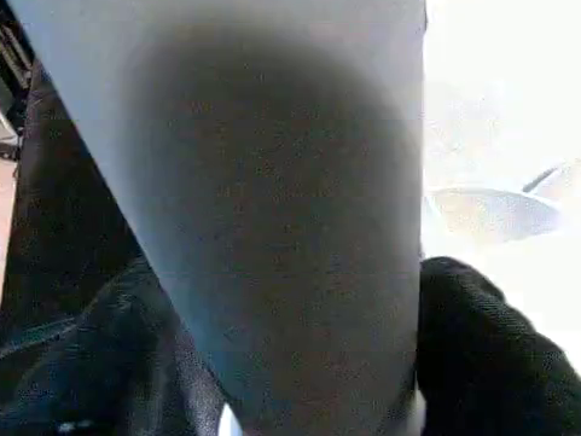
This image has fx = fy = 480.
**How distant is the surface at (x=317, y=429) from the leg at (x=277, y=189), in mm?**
Around 53 mm.

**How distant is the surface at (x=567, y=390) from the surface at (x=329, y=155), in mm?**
Around 46 mm.

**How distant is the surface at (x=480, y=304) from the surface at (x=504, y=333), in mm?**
Around 8 mm.

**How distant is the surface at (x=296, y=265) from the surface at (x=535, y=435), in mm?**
Around 38 mm.

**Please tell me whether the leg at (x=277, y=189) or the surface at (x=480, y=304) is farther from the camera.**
The surface at (x=480, y=304).

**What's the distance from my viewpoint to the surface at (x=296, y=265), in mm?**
Around 61 mm.

